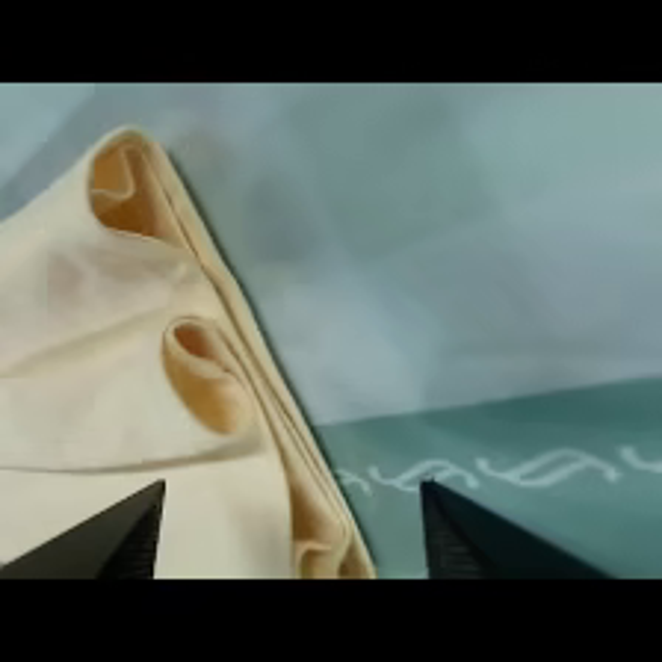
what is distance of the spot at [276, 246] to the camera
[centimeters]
approx. 19.0 centimeters

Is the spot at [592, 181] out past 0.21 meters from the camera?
nope

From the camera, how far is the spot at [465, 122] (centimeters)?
approx. 14.3 centimeters

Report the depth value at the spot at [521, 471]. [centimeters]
approx. 17.6 centimeters

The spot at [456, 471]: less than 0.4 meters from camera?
yep

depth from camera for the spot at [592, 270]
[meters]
approx. 0.142 meters

